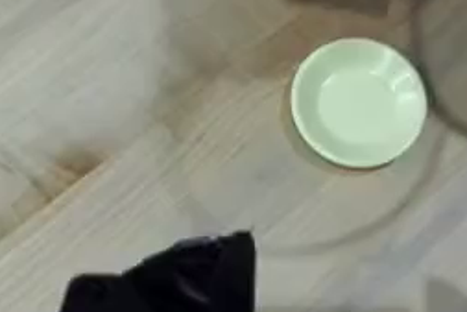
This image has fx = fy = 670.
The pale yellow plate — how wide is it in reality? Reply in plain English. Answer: Looks like 0.078 m.
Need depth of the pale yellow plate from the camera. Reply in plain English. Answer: 0.400 m, roughly.
